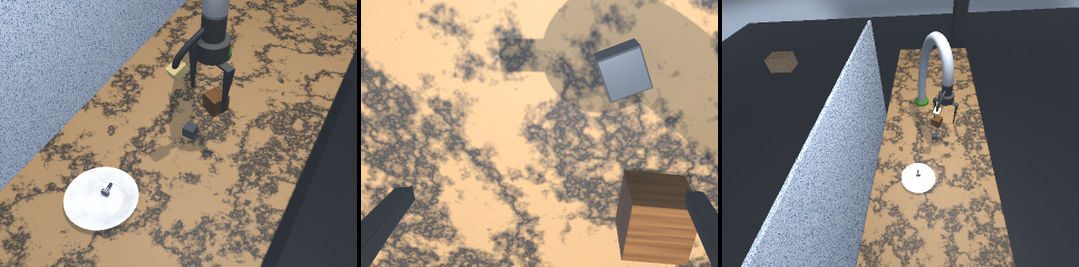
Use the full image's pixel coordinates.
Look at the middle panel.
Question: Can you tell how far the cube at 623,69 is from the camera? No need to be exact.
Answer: That's 21 centimetres.

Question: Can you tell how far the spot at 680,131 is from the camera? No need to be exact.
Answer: That's 25 centimetres.

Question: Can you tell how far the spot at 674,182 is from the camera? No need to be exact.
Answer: That's 25 centimetres.

